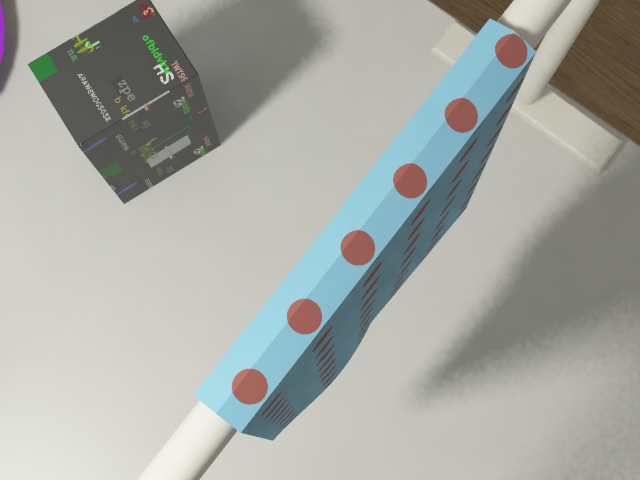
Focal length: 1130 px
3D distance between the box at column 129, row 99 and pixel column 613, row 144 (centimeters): 38
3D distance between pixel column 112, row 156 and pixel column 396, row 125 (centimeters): 24
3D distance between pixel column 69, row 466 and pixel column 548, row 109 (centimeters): 45
